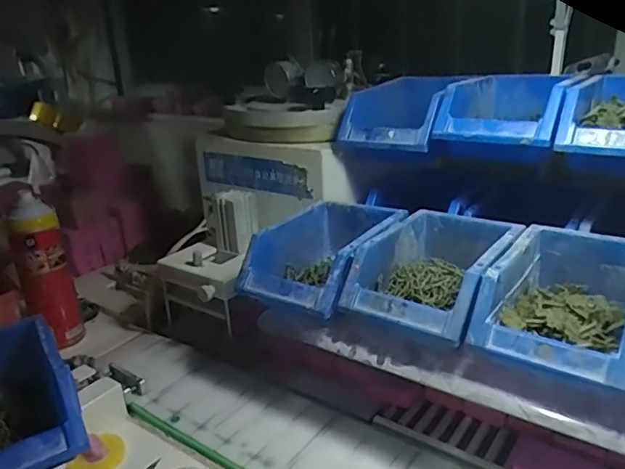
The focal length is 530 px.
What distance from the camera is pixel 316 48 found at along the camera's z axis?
1.15 m

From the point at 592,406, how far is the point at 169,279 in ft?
1.75

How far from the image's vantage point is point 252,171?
2.529 feet

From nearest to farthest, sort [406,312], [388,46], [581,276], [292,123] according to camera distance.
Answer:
1. [406,312]
2. [581,276]
3. [292,123]
4. [388,46]

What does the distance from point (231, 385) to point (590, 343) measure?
0.38m

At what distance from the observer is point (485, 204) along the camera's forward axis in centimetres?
64.1

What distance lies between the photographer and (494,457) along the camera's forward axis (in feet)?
1.67

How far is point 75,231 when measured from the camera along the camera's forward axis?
996 millimetres

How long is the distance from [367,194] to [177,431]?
37.0cm

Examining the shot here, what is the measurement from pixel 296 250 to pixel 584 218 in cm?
31.9

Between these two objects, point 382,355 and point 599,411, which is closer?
point 599,411

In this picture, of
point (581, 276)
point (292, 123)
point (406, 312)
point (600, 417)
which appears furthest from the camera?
point (292, 123)

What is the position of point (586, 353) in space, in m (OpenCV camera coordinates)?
(0.206, 0.089, 0.398)

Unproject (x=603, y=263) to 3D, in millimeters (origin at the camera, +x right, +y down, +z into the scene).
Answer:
(285, 29, 516)

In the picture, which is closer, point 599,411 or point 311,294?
point 599,411

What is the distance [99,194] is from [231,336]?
497mm

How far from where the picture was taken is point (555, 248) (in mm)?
540

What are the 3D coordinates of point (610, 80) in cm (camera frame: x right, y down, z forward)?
(33.7, -17.4, 59.7)

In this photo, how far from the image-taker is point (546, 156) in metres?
0.67

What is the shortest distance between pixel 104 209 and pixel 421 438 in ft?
2.52

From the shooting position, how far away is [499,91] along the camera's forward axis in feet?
2.24

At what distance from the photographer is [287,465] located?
0.50 meters

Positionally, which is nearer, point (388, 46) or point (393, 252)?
point (393, 252)
